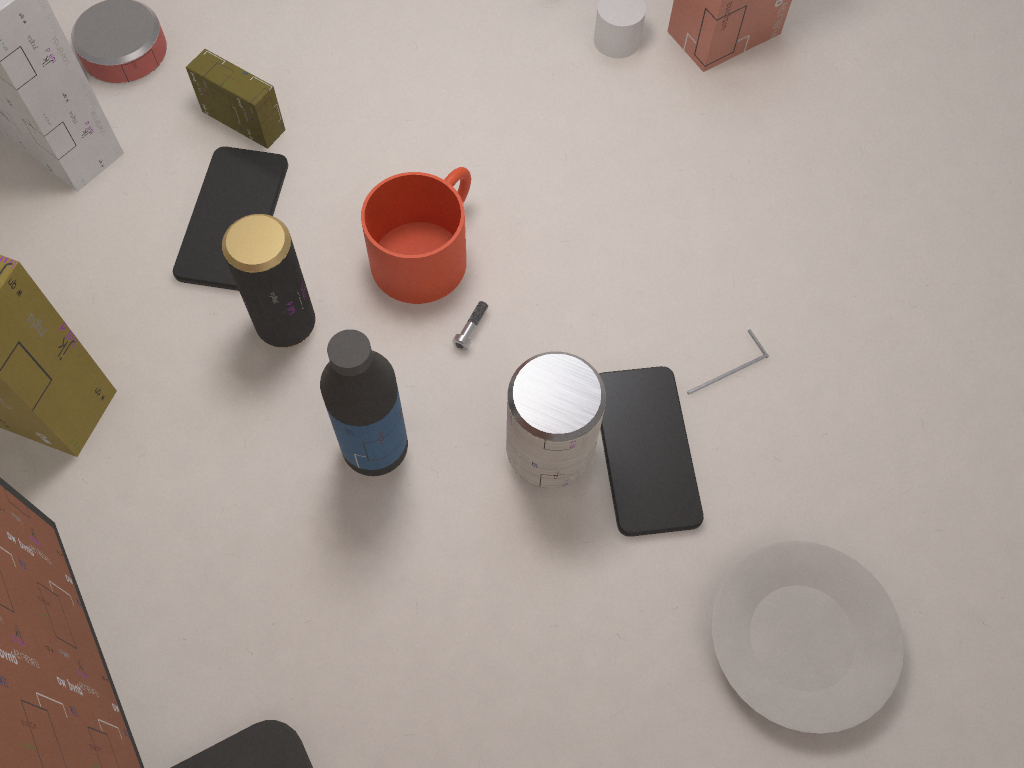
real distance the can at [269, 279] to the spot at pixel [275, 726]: 33.7 centimeters
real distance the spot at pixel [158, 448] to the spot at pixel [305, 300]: 17.4 centimeters
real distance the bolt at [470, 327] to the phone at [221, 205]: 26.5 centimeters
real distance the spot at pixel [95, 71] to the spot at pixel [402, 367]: 44.0 centimeters
